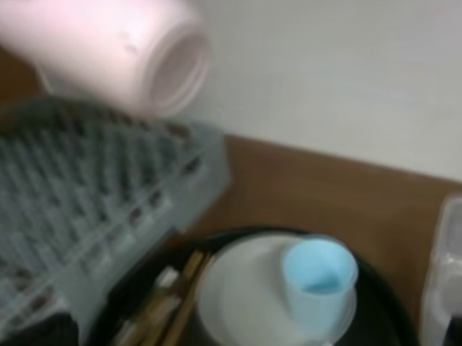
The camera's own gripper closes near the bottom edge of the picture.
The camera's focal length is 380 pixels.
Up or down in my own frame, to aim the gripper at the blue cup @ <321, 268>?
down
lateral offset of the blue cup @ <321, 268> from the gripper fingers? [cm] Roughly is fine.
7 centimetres right
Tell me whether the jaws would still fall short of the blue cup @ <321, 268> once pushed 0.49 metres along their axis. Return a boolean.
false
